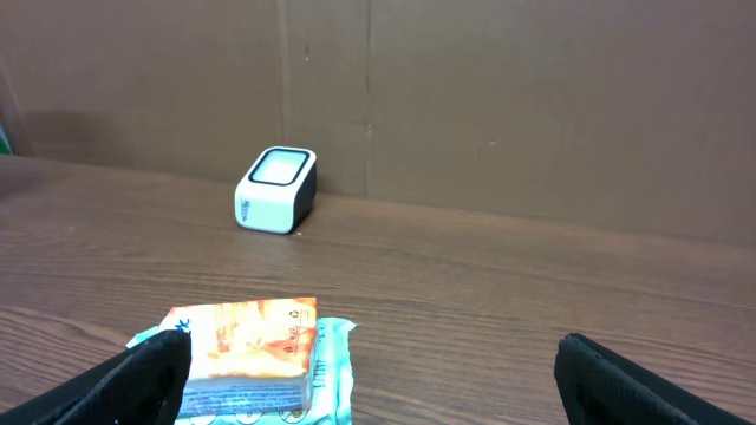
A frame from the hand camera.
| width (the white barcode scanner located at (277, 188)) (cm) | 11 |
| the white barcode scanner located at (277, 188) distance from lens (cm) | 52 |
